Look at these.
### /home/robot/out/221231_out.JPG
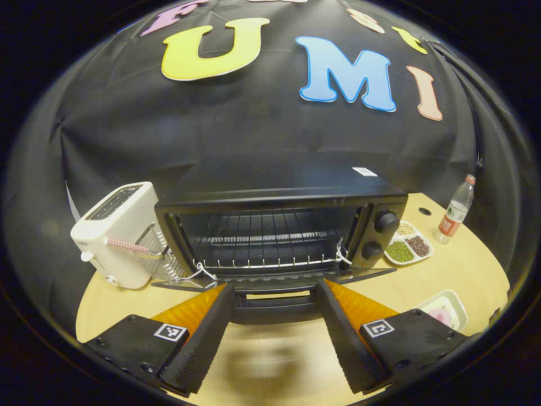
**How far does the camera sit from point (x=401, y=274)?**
27.4 cm.

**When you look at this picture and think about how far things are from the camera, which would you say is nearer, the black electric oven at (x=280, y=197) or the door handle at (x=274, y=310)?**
The door handle.

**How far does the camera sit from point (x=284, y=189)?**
21.1 cm.

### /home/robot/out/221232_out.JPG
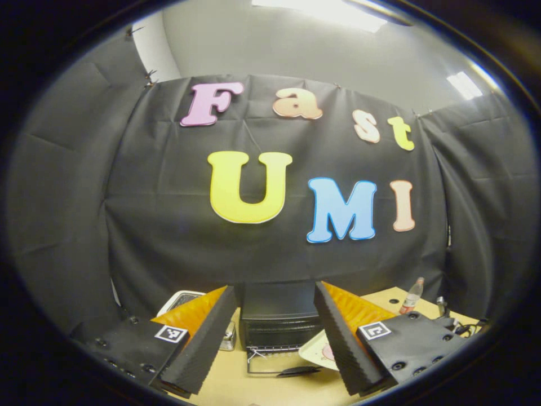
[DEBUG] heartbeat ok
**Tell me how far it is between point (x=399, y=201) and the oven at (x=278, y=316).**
91.0 cm.

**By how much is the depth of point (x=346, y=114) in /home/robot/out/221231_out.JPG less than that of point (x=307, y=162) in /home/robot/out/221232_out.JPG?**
34.1 cm.

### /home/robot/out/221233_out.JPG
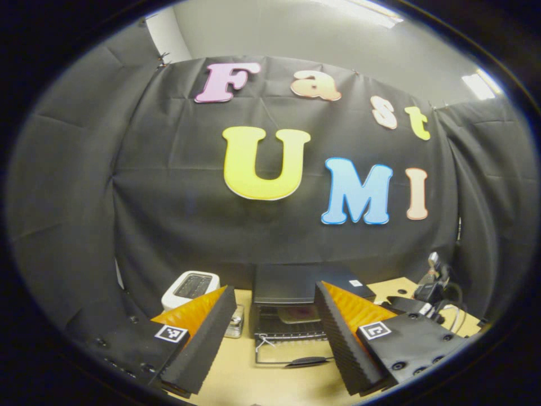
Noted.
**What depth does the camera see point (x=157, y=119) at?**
65.2 cm.

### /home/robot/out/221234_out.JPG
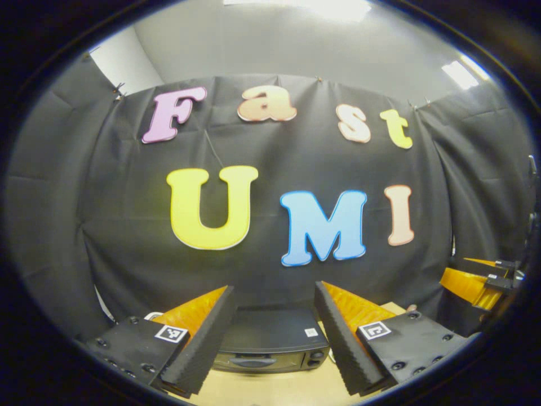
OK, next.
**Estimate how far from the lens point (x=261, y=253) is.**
67.4 cm.

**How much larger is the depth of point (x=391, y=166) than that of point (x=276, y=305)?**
10.7 cm.

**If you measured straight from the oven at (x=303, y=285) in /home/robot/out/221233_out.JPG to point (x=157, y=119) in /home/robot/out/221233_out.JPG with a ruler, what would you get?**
98.4 cm.

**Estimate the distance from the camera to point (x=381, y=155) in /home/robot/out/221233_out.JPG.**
75.4 cm.

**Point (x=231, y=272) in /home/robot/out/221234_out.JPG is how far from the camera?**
65.0 cm.

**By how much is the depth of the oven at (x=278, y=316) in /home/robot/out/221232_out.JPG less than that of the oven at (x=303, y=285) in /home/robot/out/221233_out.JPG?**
7.9 cm.

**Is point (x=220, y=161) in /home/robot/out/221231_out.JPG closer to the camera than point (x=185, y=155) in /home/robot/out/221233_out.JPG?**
Yep.

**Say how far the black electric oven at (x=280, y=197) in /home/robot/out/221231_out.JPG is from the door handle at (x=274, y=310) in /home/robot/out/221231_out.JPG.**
12.8 cm.

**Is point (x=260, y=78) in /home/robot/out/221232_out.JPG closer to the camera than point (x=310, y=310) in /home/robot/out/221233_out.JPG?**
Nope.

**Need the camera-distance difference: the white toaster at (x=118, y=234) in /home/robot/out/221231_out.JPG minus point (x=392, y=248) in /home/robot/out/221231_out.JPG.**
-11.1 cm.

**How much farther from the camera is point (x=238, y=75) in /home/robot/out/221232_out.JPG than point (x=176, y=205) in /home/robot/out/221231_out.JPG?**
59.9 cm.

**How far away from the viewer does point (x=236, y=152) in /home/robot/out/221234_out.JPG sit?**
70.5 cm.

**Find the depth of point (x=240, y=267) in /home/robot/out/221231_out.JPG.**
29.5 cm.

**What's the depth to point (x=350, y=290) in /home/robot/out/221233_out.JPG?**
41.7 cm.

